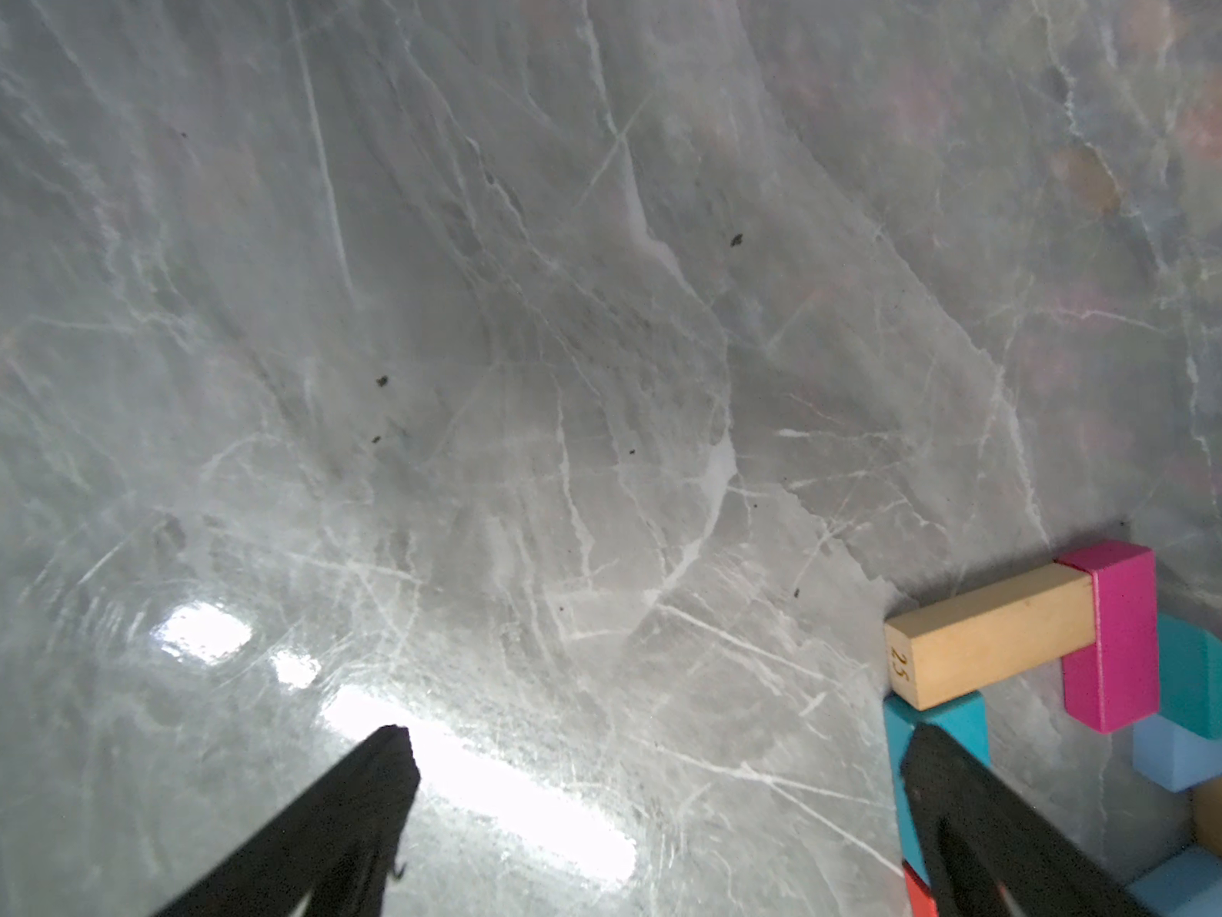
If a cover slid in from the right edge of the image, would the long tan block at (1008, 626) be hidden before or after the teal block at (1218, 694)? after
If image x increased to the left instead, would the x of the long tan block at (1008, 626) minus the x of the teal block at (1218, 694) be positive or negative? positive
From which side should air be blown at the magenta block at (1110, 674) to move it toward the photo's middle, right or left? right
